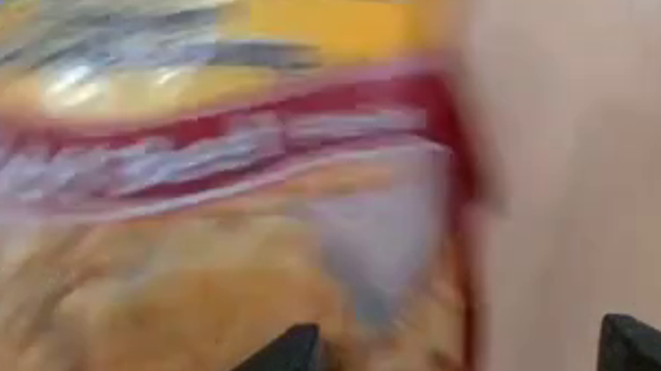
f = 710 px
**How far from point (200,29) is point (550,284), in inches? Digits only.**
3.5

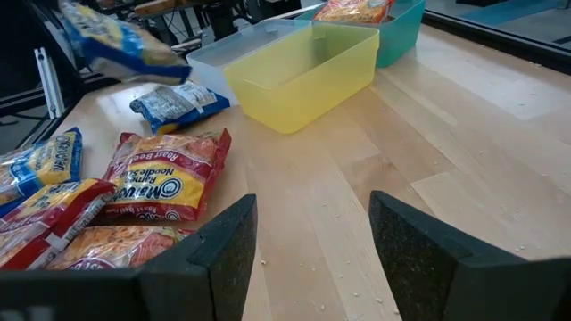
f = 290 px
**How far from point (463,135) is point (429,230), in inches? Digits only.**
10.5

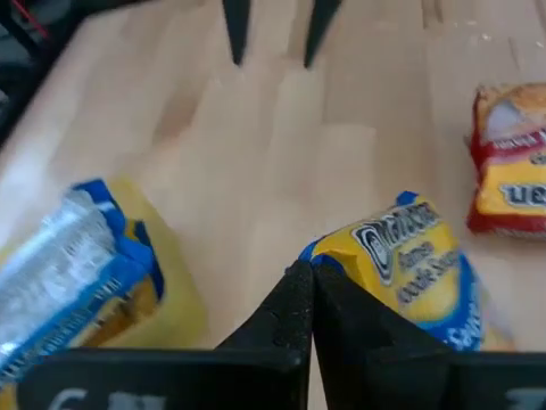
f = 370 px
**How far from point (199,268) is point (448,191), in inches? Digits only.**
7.9

